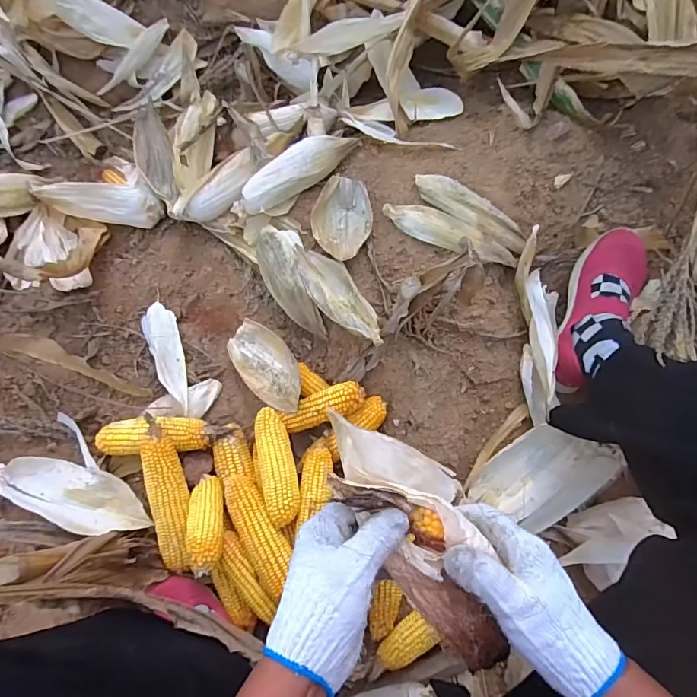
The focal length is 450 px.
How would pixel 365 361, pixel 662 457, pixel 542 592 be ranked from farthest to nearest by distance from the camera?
1. pixel 365 361
2. pixel 662 457
3. pixel 542 592

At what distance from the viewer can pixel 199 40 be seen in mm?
949

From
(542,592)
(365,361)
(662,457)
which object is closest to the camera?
(542,592)

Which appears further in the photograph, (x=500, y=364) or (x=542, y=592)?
(x=500, y=364)

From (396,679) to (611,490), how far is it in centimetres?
40.0

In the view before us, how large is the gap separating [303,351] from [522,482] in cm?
39.2

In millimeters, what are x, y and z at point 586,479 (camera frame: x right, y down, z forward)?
(320, 177, 600)

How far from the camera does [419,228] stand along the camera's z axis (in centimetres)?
70.7

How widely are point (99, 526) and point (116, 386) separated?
21.4 centimetres

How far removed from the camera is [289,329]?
761mm

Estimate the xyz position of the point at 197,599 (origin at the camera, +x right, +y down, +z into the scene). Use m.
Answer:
(-0.203, 0.336, 0.599)

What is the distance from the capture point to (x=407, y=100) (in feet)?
2.801

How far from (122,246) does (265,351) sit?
34.9 centimetres

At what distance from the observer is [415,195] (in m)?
0.746

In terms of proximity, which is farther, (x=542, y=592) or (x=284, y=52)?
(x=284, y=52)

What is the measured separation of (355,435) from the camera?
0.329 m

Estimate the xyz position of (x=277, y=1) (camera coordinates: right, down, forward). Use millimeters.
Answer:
(-159, -776, 999)

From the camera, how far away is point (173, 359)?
28.45 inches

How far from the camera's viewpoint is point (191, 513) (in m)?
0.609

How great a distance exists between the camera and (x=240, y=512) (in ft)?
1.978

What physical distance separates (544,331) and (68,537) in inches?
28.32

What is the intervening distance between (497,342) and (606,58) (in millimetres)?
376

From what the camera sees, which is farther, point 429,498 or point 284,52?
point 284,52
